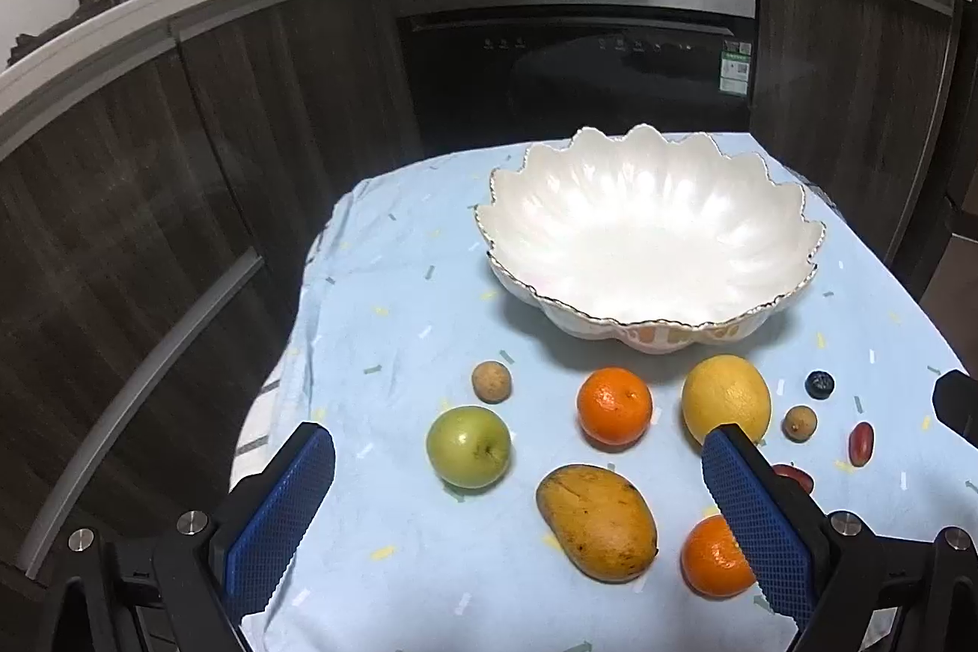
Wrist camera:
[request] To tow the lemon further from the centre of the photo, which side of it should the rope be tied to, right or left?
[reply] right
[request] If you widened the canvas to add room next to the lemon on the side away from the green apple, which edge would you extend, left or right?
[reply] right
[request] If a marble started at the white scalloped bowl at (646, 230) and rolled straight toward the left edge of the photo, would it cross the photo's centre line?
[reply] yes
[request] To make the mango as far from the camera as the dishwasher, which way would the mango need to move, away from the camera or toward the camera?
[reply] away from the camera
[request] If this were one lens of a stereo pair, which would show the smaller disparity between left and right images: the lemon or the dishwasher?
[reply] the dishwasher
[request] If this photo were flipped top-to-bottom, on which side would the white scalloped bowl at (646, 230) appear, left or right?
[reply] right
